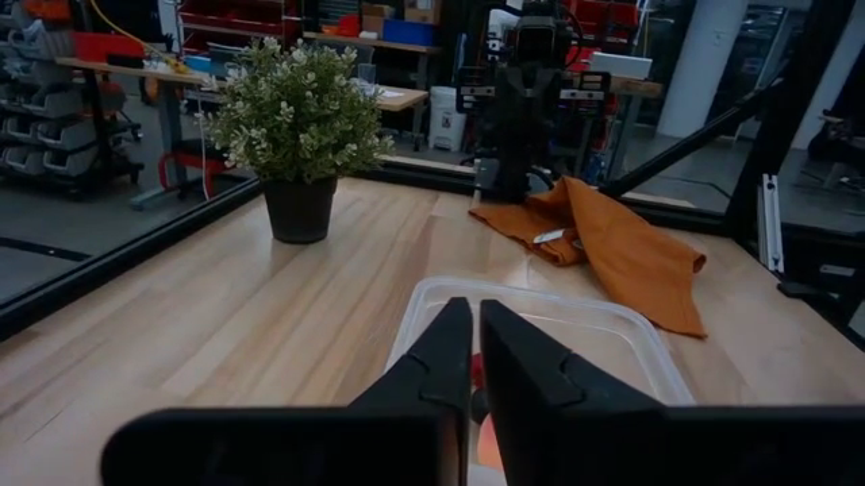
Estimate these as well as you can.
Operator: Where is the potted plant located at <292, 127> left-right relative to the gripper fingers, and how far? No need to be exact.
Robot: left 15 cm
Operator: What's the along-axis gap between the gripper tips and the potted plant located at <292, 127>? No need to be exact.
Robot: about 33 cm
